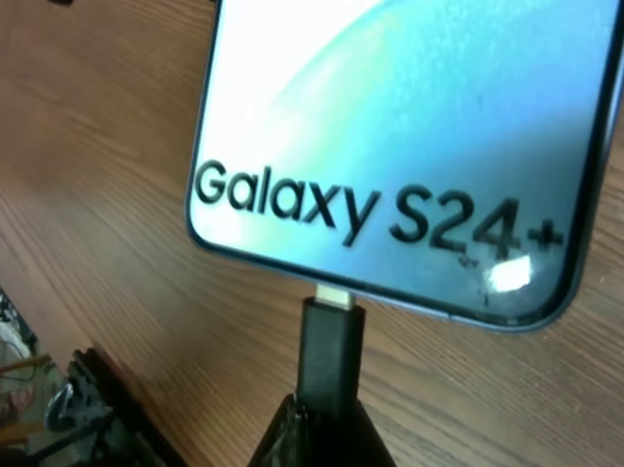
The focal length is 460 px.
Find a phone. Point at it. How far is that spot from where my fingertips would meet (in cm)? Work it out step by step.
Where the fingertips would meet: pixel (333, 420), depth ≈ 9.5 cm
Phone: pixel (405, 122), depth ≈ 7.3 cm
Forward = object depth − fingertip depth = 7.3 − 9.5 = -2.2 cm
Right of the fingertips ≈ 1.2 cm
Down from the fingertips ≈ -5.6 cm
Distance = √(forward² + right² + down²) = √((-2.2)² + 1.2² + (-5.6)²) = 6.1 cm
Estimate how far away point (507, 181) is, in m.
0.067
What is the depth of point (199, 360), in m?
0.389
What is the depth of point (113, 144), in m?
0.472
